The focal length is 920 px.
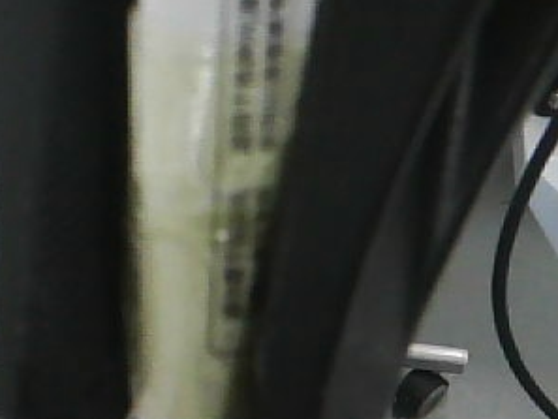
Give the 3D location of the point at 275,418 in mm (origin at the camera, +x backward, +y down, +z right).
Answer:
(-92, 21, 0)

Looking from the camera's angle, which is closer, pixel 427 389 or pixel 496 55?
pixel 496 55

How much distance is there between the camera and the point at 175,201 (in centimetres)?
8.3

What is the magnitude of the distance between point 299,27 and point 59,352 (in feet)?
0.138

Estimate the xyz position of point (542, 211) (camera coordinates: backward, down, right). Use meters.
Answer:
(-0.432, 0.001, 0.118)

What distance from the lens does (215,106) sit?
0.257 ft

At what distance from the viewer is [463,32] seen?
0.075 m

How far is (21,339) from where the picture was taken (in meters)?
0.094

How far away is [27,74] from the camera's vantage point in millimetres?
79

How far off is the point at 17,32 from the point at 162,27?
0.012 m

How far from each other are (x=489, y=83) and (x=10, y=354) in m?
0.057

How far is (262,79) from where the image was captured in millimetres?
78

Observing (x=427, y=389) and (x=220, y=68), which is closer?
(x=220, y=68)

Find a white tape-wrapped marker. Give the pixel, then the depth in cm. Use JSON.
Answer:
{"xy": [209, 258], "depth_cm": 8.5}

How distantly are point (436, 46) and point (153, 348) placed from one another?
0.040 metres

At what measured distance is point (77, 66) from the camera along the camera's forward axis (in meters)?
0.079

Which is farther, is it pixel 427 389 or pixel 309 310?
pixel 427 389

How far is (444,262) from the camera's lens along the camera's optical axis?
9.6cm
